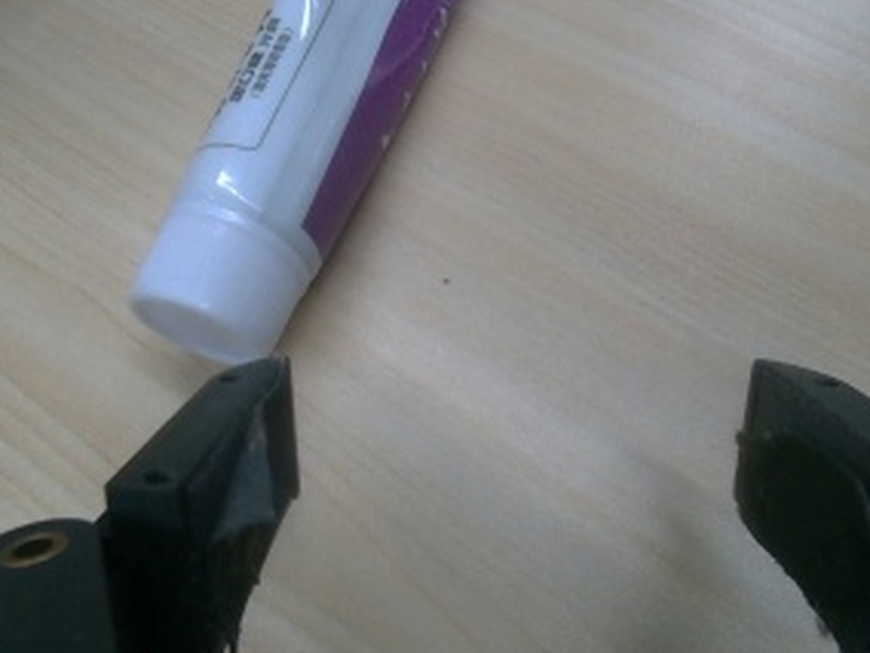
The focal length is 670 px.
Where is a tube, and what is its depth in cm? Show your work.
Location: (344, 38)
Edge pixels: (216, 113), (364, 187)
Apparent size = sqrt((364 - 216)^2 + (187 - 113)^2) = 165 px
True size ≈ 3.2 cm
Depth = focal length * true size / apparent size = 670 * 3.2 / 165 = 13.0 cm
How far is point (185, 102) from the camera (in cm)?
16.8
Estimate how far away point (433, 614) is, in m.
0.12
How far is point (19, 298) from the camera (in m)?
0.15
